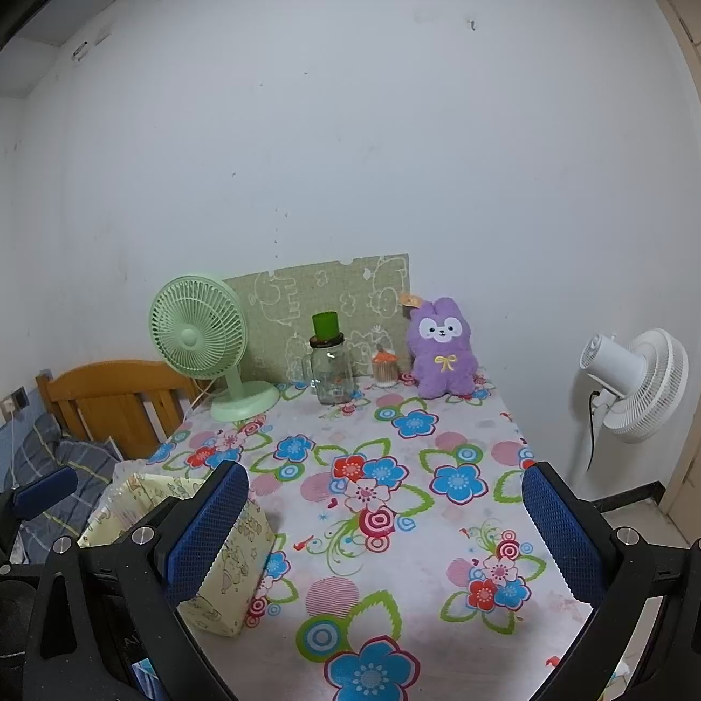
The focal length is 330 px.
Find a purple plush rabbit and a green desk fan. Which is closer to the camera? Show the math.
Purple plush rabbit: at (439, 332), depth ~ 68.0 cm
Green desk fan: at (199, 332), depth ~ 54.5 cm
Comparison: 54.5 < 68.0
Closer to the camera: green desk fan
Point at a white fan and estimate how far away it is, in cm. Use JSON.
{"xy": [643, 378], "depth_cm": 59.0}
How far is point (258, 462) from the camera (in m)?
0.527
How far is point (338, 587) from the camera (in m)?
0.301
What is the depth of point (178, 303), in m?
0.526
